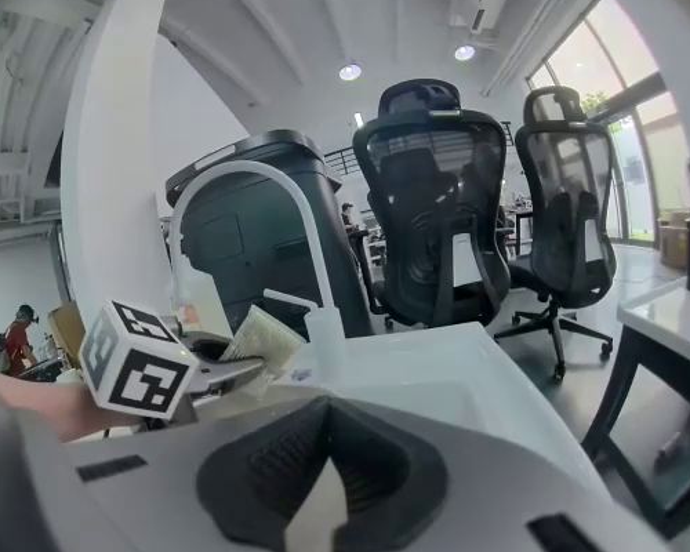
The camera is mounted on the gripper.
Between the spot at <498, 320> and the spot at <175, 251>, the one lying at greater depth is the spot at <498, 320>.
Of the spot at <406, 244> and the spot at <387, 458>, the one nearer the lens is the spot at <387, 458>.
From where the picture was taken, the spot at <396, 123> is about fifty-two centimetres away.
The spot at <228, 407> is at a depth of twenty-seven centimetres.
The real-world distance between the spot at <498, 320> and the spot at <387, 458> is approximately one hundred fifty-eight centimetres.
The spot at <396, 123> and the spot at <406, 244> sit about thirty-six centimetres from each other.
From the spot at <273, 324> to the spot at <175, 251> it is seventeen centimetres.
